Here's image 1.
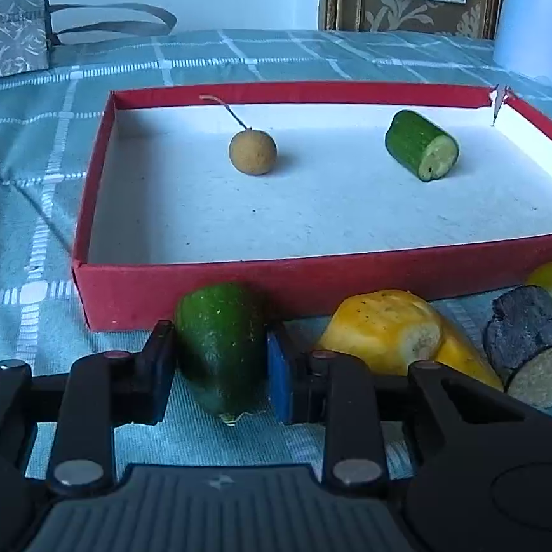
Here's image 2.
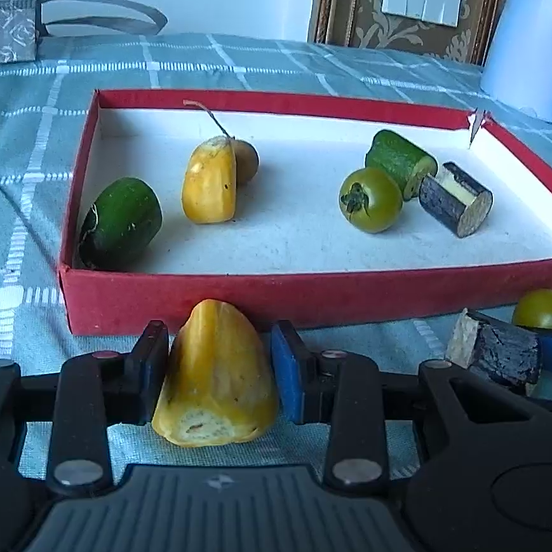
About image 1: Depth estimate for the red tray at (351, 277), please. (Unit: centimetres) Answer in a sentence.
It's about 16.9 cm away.

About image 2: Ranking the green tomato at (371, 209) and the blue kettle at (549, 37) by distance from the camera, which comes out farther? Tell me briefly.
the blue kettle

